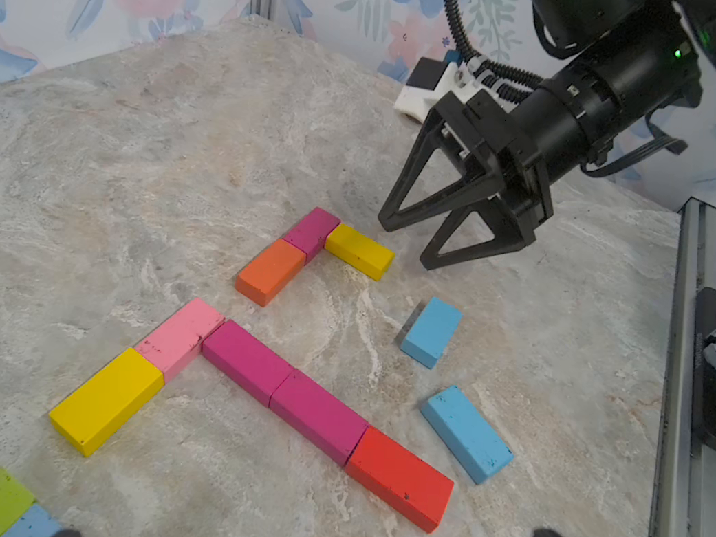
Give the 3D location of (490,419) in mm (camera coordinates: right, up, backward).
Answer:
(93, -103, -343)

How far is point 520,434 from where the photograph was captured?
1.118 feet

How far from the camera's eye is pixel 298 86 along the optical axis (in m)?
0.628

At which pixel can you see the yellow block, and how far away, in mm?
(360, 251), 415 mm

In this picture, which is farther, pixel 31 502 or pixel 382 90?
pixel 382 90

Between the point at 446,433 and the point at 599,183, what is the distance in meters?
0.450

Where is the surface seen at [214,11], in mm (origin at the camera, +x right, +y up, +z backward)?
(-234, 385, -733)

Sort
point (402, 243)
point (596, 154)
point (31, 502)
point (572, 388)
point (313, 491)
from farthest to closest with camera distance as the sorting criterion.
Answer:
point (402, 243) > point (572, 388) > point (596, 154) > point (313, 491) > point (31, 502)

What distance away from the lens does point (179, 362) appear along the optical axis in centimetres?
29.5

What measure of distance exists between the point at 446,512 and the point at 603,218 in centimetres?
41.5

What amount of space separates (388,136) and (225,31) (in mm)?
318

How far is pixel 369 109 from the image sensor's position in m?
0.630

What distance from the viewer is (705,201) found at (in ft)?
2.149

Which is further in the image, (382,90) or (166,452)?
(382,90)

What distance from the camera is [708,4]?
0.914 ft

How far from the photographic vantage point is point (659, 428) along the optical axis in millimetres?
381

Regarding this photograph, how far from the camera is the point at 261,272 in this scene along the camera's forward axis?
1.197 ft

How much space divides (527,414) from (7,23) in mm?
637
